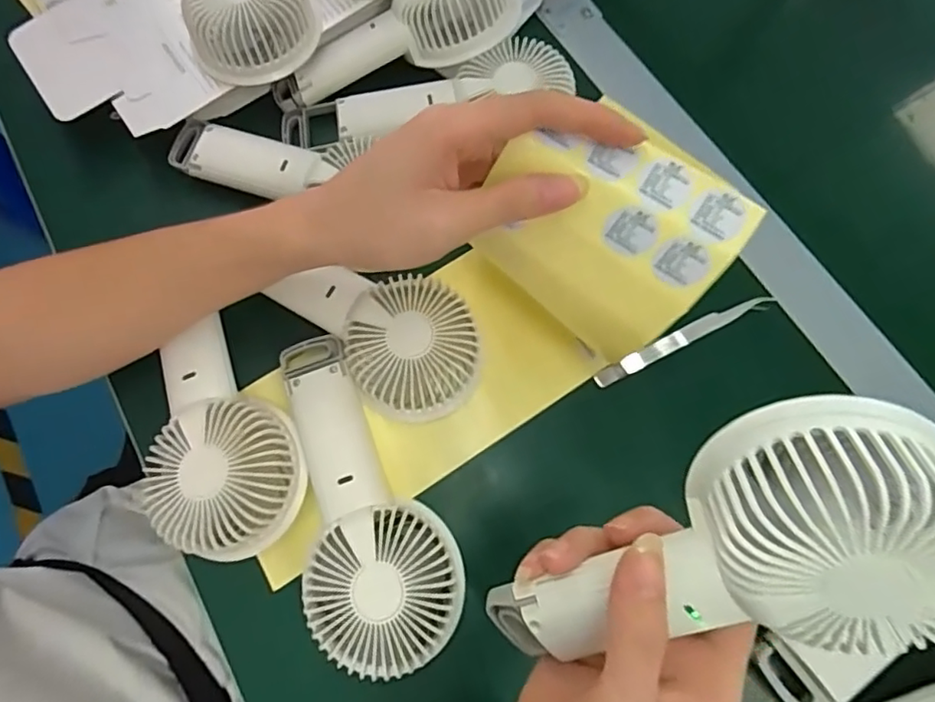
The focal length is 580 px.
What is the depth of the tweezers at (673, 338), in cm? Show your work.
Opposite edges: (595, 385), (764, 297)
Physical size across the line of sight ≈ 11.7 cm
Size in pixels = √((764 - 595)² + (385 - 297)²) = 191 px
Distance = focal length × physical size / size in pixels = 580 × 11.7 / 191 = 35.5 cm
